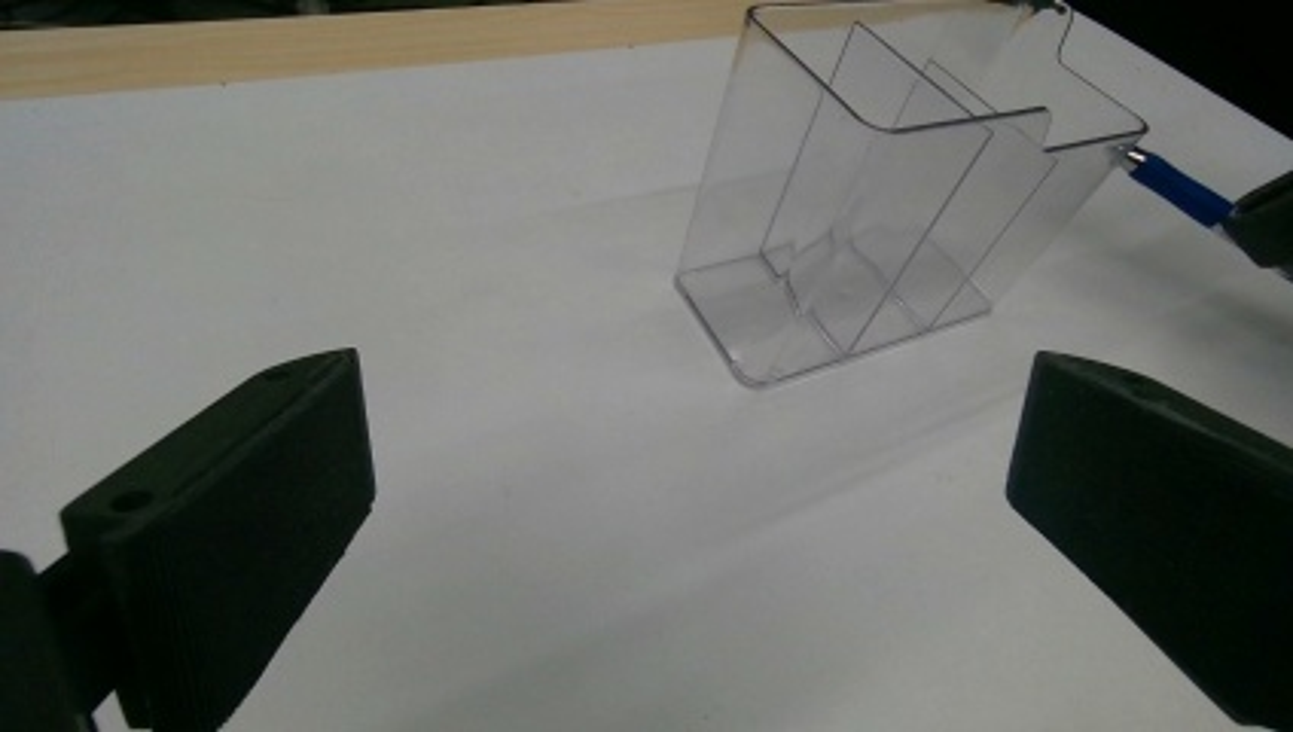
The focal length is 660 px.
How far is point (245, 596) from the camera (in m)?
0.067
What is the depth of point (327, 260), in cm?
23.4
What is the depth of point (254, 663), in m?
0.069
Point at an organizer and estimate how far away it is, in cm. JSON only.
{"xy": [919, 144], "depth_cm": 15.7}
